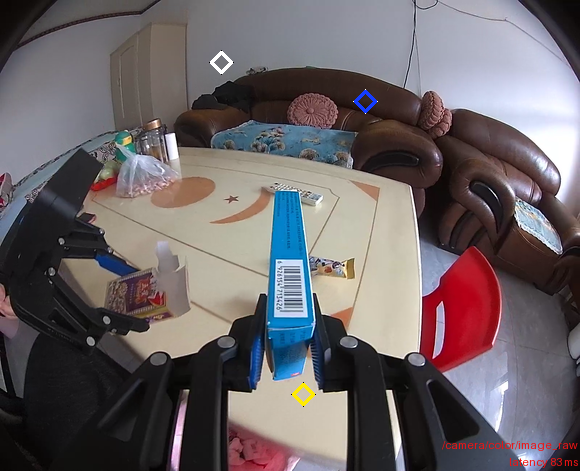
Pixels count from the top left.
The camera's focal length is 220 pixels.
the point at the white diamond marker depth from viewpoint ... 172.9cm
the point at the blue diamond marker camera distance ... 130.6cm
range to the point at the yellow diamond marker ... 21.4cm
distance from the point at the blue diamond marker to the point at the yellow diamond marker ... 172.0cm
